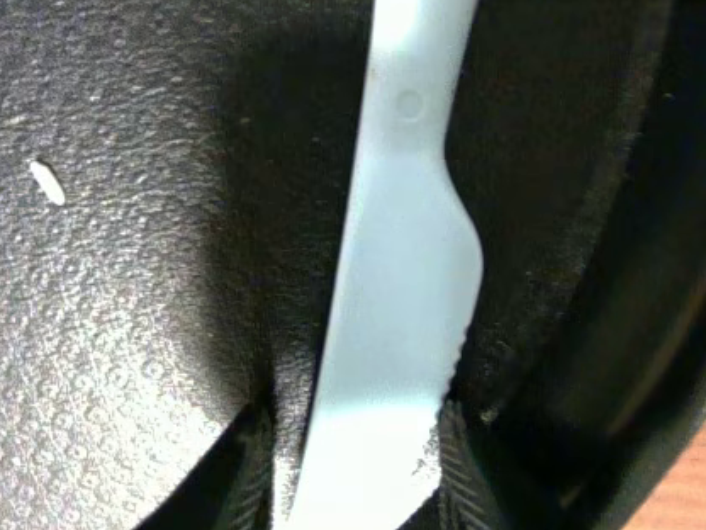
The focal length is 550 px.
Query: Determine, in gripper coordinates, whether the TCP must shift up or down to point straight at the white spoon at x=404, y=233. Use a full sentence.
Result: To aim directly at the white spoon at x=404, y=233, the end effector must shift, in its own frame, up.
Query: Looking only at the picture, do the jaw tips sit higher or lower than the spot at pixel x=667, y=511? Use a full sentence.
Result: In the picture, the jaw tips appear higher than the spot at pixel x=667, y=511.
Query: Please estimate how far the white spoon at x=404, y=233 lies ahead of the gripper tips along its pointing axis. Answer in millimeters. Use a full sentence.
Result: Projected onto the approach axis, the distance from the fingertips to the white spoon at x=404, y=233 comes to 7 mm.
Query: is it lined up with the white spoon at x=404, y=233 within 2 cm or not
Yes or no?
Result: no
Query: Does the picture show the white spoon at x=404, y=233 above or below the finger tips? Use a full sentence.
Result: The white spoon at x=404, y=233 appears above the finger tips in the picture.
